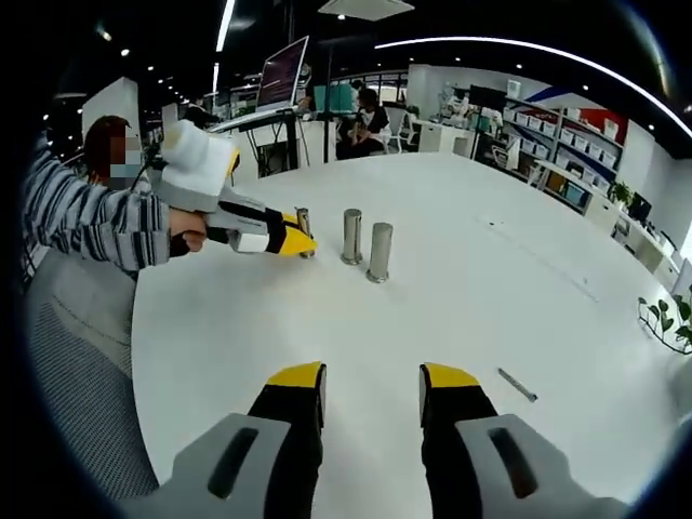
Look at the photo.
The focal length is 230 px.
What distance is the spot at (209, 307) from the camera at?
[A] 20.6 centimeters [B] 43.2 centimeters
[A] 20.6 centimeters
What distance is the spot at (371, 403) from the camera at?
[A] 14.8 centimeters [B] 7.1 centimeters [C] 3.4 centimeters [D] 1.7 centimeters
[A] 14.8 centimeters
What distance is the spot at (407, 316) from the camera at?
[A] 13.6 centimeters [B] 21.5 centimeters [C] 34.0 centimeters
[B] 21.5 centimeters
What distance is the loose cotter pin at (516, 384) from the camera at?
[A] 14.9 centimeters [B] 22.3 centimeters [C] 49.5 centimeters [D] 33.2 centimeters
[A] 14.9 centimeters
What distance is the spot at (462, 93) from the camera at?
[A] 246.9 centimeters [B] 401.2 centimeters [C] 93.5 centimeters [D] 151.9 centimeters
[B] 401.2 centimeters
